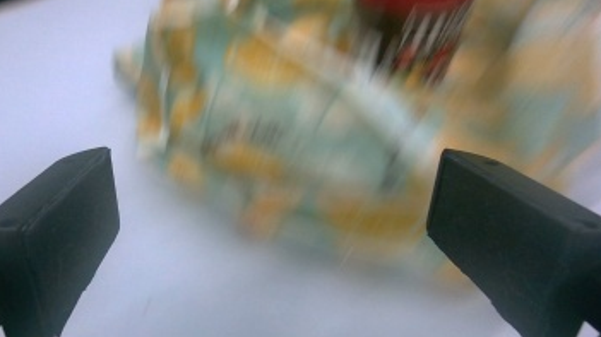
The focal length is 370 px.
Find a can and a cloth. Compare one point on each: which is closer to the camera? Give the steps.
Can: at (422, 16), depth ~ 19.8 cm
Cloth: at (331, 144), depth ~ 15.8 cm
Depths: 15.8 < 19.8
Closer to the camera: cloth
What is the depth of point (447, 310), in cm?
16.1
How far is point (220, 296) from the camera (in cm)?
17.5
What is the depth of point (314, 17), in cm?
28.3
